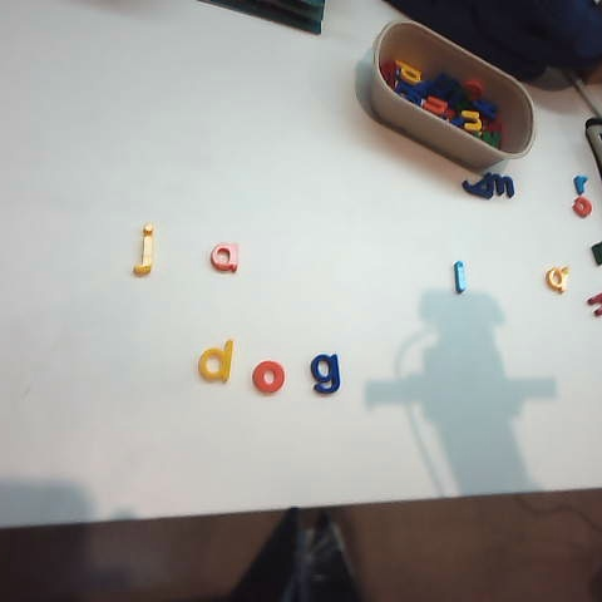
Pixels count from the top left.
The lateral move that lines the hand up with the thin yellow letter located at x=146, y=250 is 16.0 centimetres to the left.
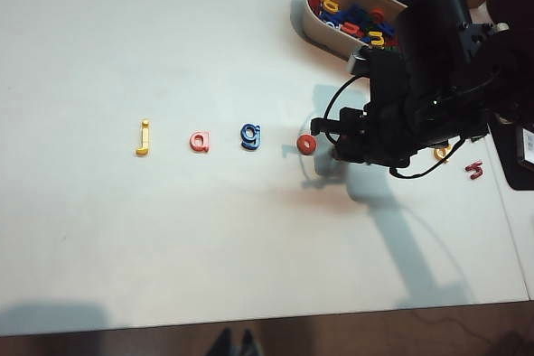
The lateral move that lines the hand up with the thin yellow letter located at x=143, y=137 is 13.7 centimetres to the left.
